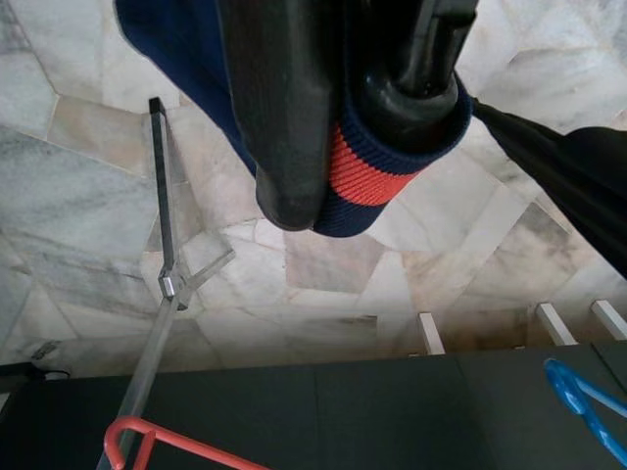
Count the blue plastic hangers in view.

One

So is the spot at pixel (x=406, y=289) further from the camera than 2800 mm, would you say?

No.

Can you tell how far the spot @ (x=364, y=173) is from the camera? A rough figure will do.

68 mm.

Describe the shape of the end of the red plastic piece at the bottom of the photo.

It curves round into a rounded hook.

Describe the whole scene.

The camera looks over a floor of irregular, marble-like stone pieces in white, grey and tan. Dark gripper parts and navy fabric with a red band fill the top centre, with black fabric to the right. A metal stand is on the left, a dark surface runs along the bottom, and parts of a red and a blue plastic hanger show at the lower edge.

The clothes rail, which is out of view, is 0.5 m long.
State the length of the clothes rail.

0.5 m

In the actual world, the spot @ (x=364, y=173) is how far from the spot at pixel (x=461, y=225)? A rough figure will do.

1018 mm.

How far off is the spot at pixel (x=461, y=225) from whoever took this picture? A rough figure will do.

1014 mm.

